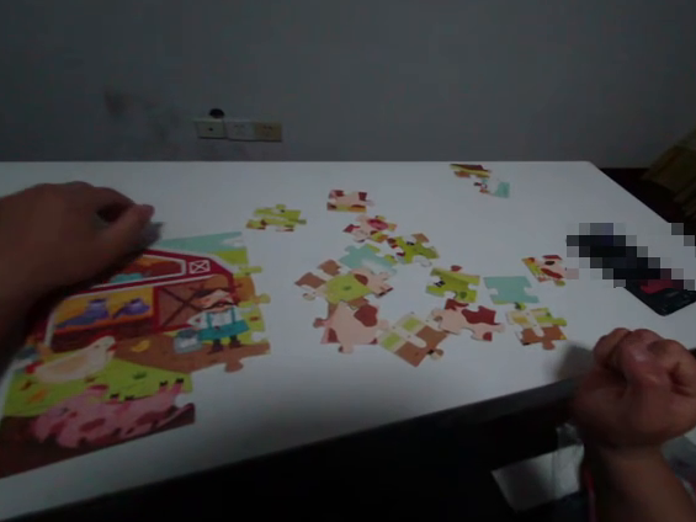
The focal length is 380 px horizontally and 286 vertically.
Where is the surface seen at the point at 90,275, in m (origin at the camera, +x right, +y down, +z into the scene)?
(-0.204, 0.014, 0.370)

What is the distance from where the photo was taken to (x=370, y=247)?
0.43m

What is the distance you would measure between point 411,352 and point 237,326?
0.489 ft

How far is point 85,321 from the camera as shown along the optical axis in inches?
14.18

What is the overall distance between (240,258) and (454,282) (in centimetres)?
21.9

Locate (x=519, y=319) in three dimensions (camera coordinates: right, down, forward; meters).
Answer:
(0.169, 0.077, 0.353)

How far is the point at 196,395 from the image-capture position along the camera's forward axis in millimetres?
312

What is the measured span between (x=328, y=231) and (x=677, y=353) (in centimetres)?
35.4

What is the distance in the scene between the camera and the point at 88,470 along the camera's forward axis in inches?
10.93

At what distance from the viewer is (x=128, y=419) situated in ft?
0.98

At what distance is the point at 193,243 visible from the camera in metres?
0.43

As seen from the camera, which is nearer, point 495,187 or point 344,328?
point 344,328

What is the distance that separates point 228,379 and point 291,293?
0.340 ft

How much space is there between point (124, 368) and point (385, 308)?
204 mm

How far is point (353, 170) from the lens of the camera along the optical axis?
557 mm

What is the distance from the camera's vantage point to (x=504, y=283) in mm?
389

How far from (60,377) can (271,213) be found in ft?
0.83

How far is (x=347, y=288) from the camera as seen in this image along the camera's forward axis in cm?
38.1

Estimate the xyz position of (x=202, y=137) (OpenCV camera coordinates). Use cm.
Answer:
(-44.8, -53.0, 133.0)
